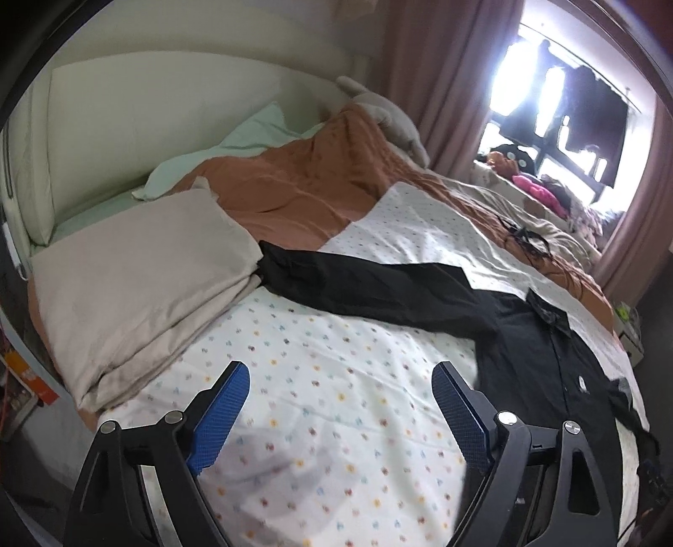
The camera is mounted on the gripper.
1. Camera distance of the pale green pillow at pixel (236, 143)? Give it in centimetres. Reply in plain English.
From the lens, the pale green pillow at pixel (236, 143) is about 66.6 centimetres away.
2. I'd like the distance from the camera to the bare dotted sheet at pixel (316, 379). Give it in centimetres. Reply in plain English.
Looking through the camera, the bare dotted sheet at pixel (316, 379) is about 26.9 centimetres away.
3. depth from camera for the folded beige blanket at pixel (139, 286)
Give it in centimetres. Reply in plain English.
From the viewpoint of this photo, the folded beige blanket at pixel (139, 286) is 25.4 centimetres away.
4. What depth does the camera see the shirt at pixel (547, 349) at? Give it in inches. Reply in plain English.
The camera is separated from the shirt at pixel (547, 349) by 16.9 inches.
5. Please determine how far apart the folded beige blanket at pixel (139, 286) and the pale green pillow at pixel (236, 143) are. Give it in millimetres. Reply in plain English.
The distance from the folded beige blanket at pixel (139, 286) to the pale green pillow at pixel (236, 143) is 618 millimetres.
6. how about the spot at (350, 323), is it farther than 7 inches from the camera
Yes
